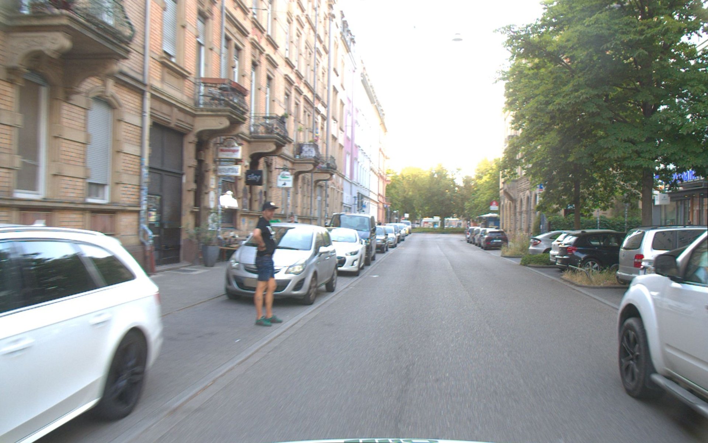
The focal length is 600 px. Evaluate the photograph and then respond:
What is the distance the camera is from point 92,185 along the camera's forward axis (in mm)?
12976

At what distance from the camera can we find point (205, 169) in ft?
62.2

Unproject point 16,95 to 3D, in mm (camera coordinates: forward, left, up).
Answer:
(9902, 5717, 1945)

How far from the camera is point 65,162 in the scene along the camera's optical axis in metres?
11.4

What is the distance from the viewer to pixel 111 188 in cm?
1339

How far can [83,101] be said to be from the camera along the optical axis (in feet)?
39.0

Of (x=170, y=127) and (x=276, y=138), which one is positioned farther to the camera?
(x=276, y=138)

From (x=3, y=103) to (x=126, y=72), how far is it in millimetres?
4044

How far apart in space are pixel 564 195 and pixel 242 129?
13.4 metres

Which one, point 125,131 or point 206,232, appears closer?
point 125,131

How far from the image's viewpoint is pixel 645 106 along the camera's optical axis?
17.6 m

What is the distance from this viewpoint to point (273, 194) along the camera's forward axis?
26.9 meters

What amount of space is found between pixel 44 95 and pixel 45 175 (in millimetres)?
1402

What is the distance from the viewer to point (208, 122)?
17.7 m

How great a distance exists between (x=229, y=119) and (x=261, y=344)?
11.5 m

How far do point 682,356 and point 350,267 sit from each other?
44.6 ft

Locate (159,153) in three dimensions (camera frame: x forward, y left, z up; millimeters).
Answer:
(15938, 5370, 1650)

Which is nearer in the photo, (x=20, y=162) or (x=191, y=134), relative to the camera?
(x=20, y=162)

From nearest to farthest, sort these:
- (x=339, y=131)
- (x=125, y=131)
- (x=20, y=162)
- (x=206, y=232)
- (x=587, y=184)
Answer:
(x=20, y=162) → (x=125, y=131) → (x=206, y=232) → (x=587, y=184) → (x=339, y=131)

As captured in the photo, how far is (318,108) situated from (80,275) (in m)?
33.5

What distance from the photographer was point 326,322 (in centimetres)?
947

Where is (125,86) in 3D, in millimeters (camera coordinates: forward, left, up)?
(13509, 5306, 2841)

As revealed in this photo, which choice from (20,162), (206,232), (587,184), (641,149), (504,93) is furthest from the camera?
(504,93)
